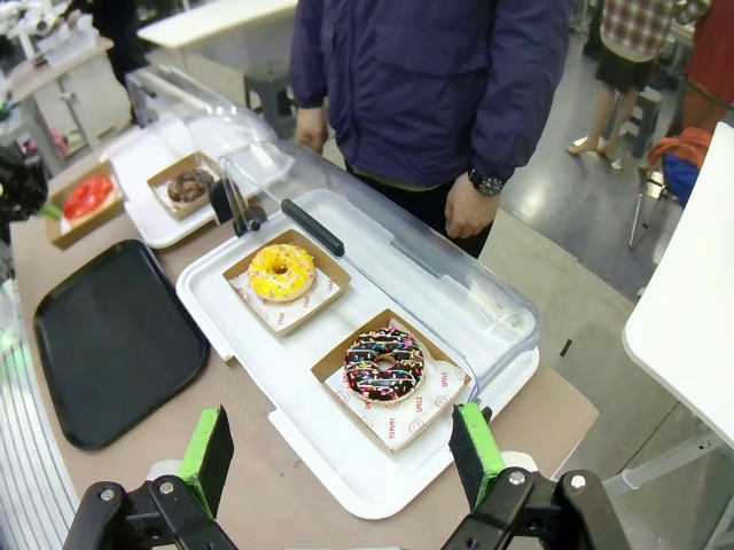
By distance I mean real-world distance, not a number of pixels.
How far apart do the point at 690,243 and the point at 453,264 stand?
23.12 inches

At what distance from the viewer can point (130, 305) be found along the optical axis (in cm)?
59.1

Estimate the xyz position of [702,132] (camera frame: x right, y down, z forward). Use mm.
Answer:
(1692, -763, 1507)

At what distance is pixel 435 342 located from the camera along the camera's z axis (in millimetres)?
510

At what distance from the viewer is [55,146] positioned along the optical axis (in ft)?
7.874

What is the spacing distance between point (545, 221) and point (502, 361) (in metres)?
1.682

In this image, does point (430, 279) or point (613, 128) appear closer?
point (430, 279)

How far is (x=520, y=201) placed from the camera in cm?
191.1

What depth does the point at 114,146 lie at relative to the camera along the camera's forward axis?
2.799 feet

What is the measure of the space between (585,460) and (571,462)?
5.1 centimetres

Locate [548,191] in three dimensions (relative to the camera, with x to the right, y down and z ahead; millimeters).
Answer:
(924, -466, 1952)

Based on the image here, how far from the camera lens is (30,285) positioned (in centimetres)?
63.6

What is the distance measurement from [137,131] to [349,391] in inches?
33.71

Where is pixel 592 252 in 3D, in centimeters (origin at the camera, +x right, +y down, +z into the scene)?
(101.8, -13.9, 169.4)

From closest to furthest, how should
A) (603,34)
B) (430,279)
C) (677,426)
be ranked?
1. (430,279)
2. (677,426)
3. (603,34)

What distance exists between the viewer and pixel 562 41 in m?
0.465

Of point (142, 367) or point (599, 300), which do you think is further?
point (599, 300)

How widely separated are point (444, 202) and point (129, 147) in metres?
0.763

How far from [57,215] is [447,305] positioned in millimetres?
586

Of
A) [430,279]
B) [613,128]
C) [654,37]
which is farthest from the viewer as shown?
[613,128]

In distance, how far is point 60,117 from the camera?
2.413m

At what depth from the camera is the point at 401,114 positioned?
2.068 ft

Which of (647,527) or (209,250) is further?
(647,527)
